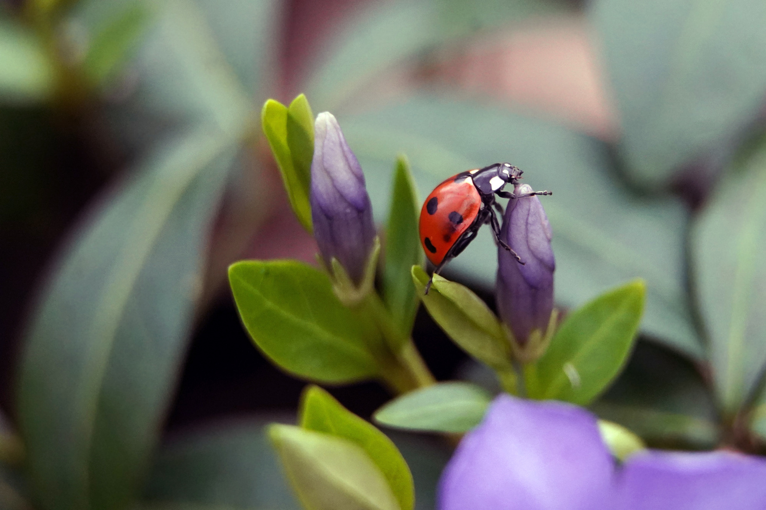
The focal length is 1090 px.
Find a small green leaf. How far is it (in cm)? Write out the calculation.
Pixel: (401, 249)
Edge pixels: (401, 331), (403, 155)
Apparent size = sqrt((403 - 401)**2 + (331 - 155)**2) = 176 px
True size ~ 1.1 cm
Depth = focal length * true size / apparent size = 1090 * 1.1 / 176 = 6.8 cm
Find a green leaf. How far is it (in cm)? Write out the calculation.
Pixel: (573, 209)
Edge pixels: (358, 114), (683, 283)
Apparent size = sqrt((683 - 358)**2 + (283 - 114)**2) = 366 px
True size ~ 3.1 cm
Depth = focal length * true size / apparent size = 1090 * 3.1 / 366 = 9.2 cm
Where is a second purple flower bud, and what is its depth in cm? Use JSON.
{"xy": [339, 200], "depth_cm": 6.0}
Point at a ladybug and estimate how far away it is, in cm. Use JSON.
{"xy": [465, 212], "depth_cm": 6.6}
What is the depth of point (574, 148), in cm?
9.5
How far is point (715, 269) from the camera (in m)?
0.083
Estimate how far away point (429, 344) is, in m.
0.109
